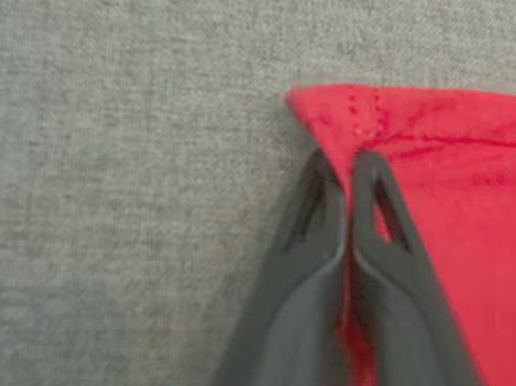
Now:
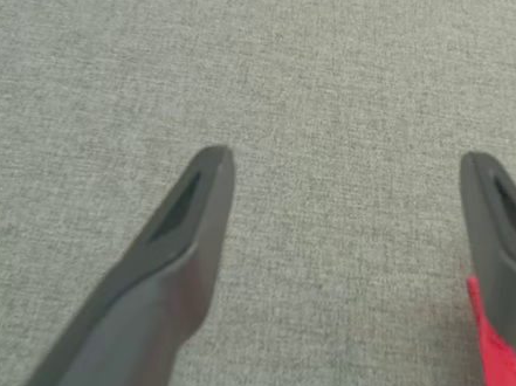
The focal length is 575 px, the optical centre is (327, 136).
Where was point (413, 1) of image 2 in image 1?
out of view
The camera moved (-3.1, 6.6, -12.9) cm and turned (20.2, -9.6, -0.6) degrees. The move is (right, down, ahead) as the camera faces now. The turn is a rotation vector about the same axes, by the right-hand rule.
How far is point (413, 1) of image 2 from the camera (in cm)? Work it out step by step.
Same point in image 1: out of view, so can't triangulate
Estimated depth ≈ 23.9 cm
